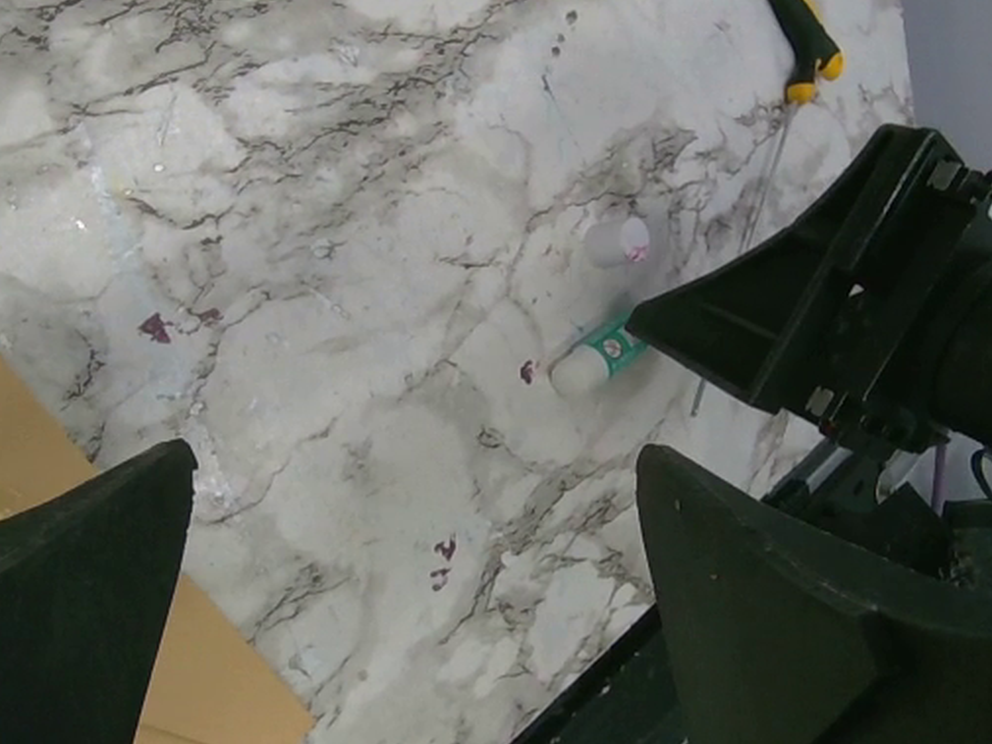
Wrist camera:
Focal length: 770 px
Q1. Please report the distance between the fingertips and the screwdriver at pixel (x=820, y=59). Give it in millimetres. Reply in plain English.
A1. Roughly 430 mm.

